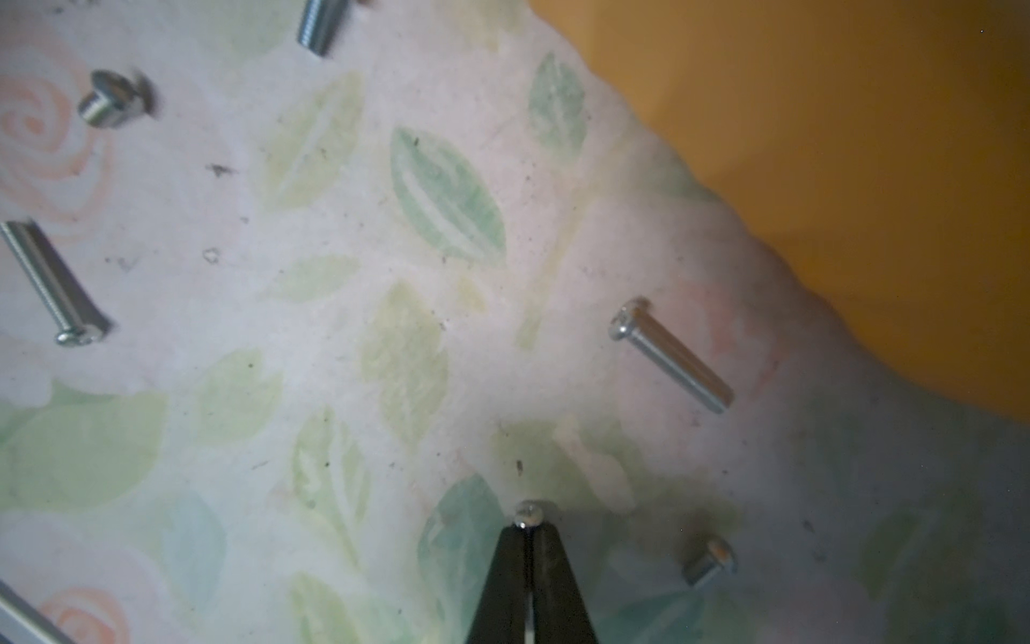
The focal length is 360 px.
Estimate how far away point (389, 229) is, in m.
0.09
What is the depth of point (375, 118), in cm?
8.8
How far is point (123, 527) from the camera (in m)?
0.10
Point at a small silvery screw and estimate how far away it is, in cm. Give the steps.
Pixel: (116, 101)
Endpoints: (103, 128), (124, 77)
Size in pixels = √((124 - 103)² + (128 - 77)²) = 55 px
Real size ≈ 1.3 cm
Depth = focal length × real size / size in pixels = 360 × 1.3 / 55 = 8.5 cm
